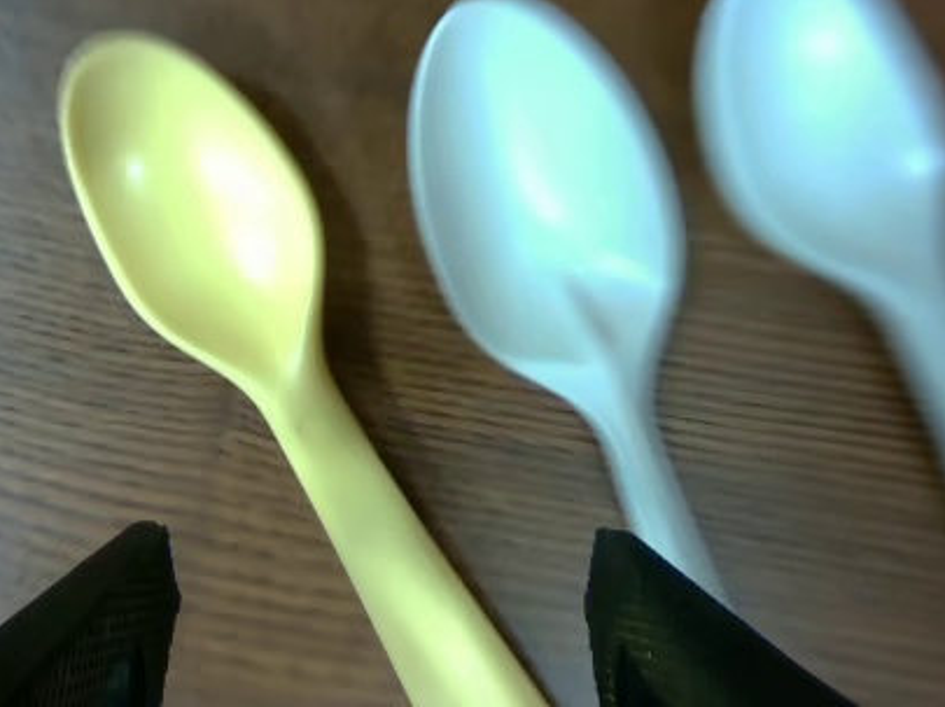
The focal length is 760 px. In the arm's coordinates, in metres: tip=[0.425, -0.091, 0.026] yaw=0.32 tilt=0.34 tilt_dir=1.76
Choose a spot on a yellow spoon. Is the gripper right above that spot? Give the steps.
Yellow spoon: pixel (197, 206)
Spot straight below the gripper: (371, 486)
Error right in the image ~ -0.026 m
Error up in the image ~ 0.045 m
Image right, in the arm's axes = (cos(yaw), sin(yaw)) = (cos(0.32), sin(0.32)) = (0.949, 0.315)
Image up, in the arm's axes = (-sin(yaw), cos(yaw)) = (-0.315, 0.949)
Move = error right * image right + error up * image up = -0.026 * (0.949, 0.315) + 0.045 * (-0.315, 0.949) = (-0.039, 0.035) m
Goal = tip + move = (0.425, -0.091) + (-0.039, 0.035) = (0.386, -0.056) m
Distance to move = sqrt((-0.039)**2 + 0.035**2) = 0.052 m
Lined up (within 0.02 m)? 0.052 >= 0.02, so no
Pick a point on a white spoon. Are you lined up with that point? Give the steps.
White spoon: pixel (544, 201)
Spot straight below the gripper: (371, 486)
Error right in the image ~ 0.026 m
Error up in the image ~ 0.046 m
Image right, in the arm's axes = (cos(yaw), sin(yaw)) = (cos(0.32), sin(0.32)) = (0.949, 0.315)
Image up, in the arm's axes = (-sin(yaw), cos(yaw)) = (-0.315, 0.949)
Move = error right * image right + error up * image up = 0.026 * (0.949, 0.315) + 0.046 * (-0.315, 0.949) = (0.010, 0.052) m
Goal = tip + move = (0.425, -0.091) + (0.010, 0.052) = (0.435, -0.039) m
Distance to move = sqrt(0.010**2 + 0.052**2) = 0.053 m
Lined up (within 0.02 m)? 0.053 >= 0.02, so no
